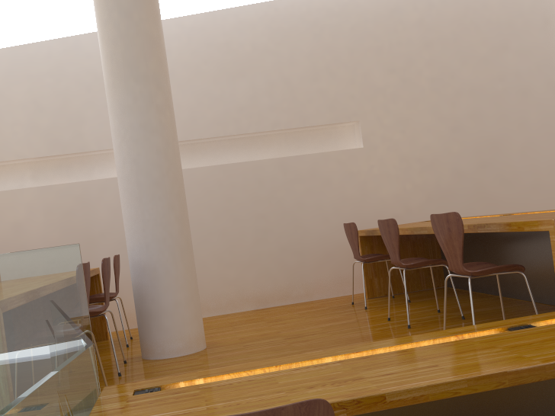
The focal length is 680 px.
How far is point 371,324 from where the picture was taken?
177 inches

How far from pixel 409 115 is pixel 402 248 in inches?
55.3

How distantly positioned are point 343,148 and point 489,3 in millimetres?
2056

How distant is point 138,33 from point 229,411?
306 centimetres

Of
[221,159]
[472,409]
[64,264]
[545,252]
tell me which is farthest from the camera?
[221,159]

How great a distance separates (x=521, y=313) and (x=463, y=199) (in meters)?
2.60

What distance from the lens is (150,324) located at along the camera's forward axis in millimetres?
4311

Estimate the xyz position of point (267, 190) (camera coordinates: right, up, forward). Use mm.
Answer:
(-96, 167, 6349)

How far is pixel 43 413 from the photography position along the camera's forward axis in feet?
5.91

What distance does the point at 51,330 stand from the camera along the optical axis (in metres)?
2.49

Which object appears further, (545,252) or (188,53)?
(188,53)

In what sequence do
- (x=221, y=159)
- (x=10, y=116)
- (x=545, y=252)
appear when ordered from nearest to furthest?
(x=545, y=252)
(x=10, y=116)
(x=221, y=159)

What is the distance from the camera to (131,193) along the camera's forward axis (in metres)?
4.34

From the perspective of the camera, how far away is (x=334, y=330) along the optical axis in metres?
4.49

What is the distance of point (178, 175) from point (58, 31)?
8.74 ft

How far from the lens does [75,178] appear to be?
6.32 m

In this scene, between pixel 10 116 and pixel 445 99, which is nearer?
pixel 10 116

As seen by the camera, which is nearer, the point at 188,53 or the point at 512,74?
the point at 188,53

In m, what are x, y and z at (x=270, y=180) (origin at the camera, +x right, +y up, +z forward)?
(-0.07, 0.25, 6.35)

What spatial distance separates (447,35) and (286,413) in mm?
5808

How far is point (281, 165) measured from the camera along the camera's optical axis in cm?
638

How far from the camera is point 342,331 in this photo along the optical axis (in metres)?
4.38

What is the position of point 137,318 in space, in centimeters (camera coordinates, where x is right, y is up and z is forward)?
(-91, -72, 441)
